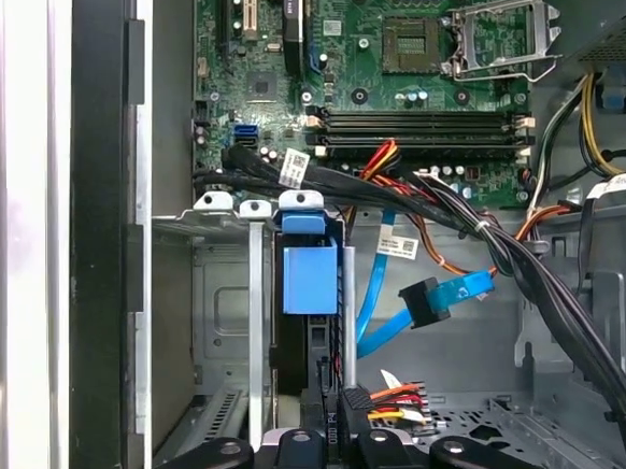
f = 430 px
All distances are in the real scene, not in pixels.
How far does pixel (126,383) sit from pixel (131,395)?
0.5cm
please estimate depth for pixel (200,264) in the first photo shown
31.6cm
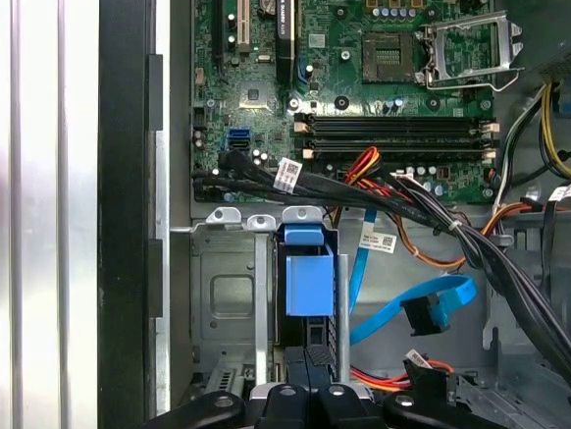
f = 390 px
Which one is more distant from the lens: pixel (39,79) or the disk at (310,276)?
pixel (39,79)
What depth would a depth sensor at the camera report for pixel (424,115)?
31.5cm
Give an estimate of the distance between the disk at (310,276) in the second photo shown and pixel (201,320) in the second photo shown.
17.9cm
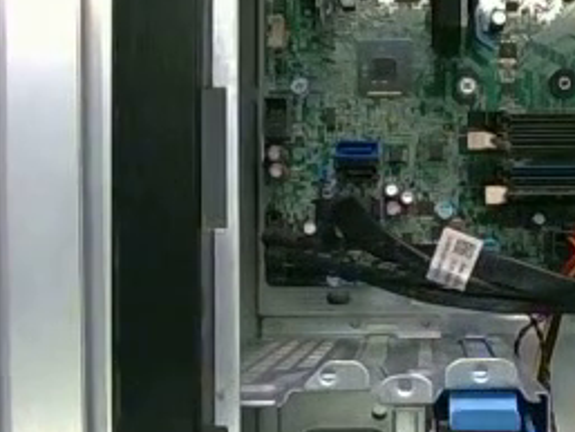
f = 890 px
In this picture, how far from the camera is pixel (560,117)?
33.4cm
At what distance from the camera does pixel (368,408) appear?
36.2cm
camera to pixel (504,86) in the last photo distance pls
34.3cm
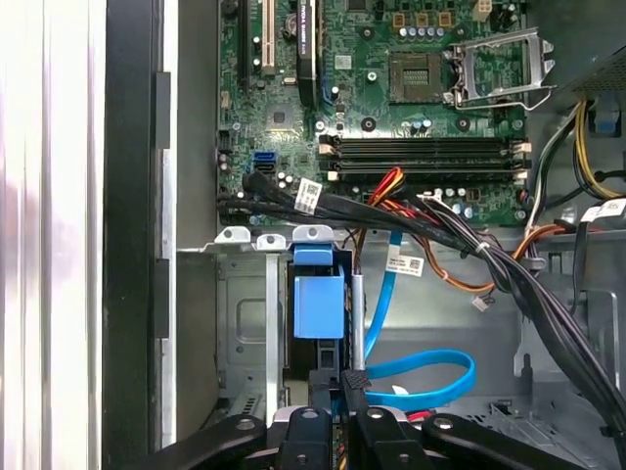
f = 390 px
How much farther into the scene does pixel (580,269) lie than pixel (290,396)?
6.1cm
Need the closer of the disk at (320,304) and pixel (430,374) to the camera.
the disk at (320,304)
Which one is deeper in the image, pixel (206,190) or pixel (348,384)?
pixel (206,190)
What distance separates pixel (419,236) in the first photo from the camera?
32.3cm
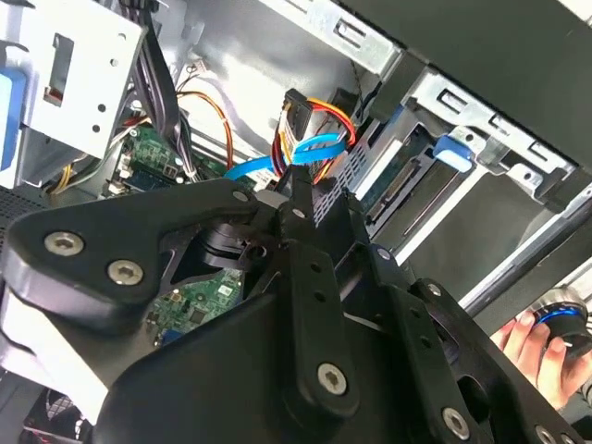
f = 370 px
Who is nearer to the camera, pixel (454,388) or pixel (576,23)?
pixel (454,388)
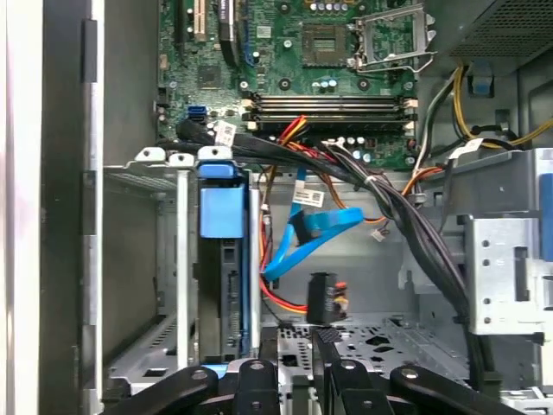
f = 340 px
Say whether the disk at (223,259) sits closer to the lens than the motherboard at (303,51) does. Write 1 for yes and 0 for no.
1
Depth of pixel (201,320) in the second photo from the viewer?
31.8cm
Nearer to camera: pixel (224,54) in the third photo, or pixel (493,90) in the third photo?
pixel (224,54) in the third photo
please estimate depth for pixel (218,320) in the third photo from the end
31.6cm
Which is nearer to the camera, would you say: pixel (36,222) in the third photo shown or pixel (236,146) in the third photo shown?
pixel (236,146) in the third photo shown
